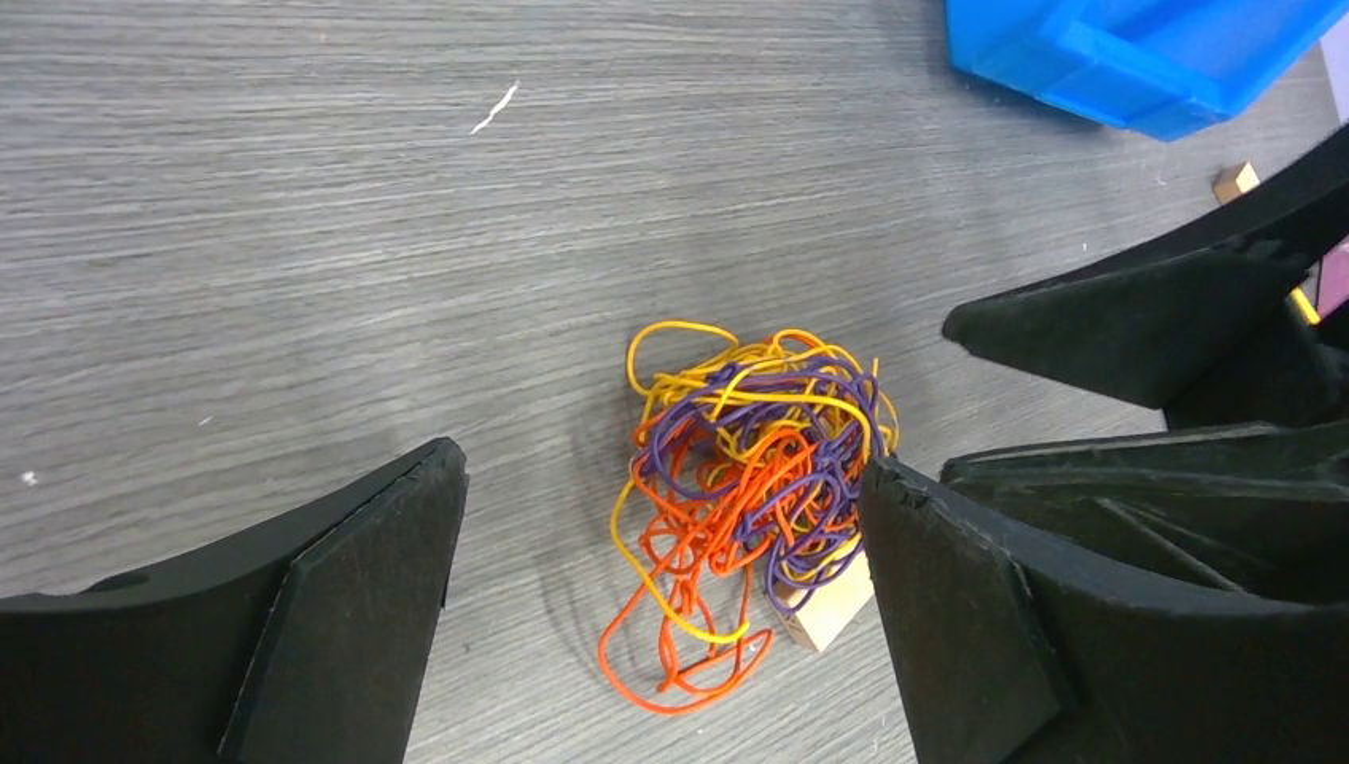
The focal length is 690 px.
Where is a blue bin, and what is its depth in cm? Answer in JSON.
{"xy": [1149, 64], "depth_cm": 30.8}
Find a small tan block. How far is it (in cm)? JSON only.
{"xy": [816, 624], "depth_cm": 23.9}
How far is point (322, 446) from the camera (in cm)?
18.9
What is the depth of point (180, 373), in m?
0.176
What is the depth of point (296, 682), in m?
0.082
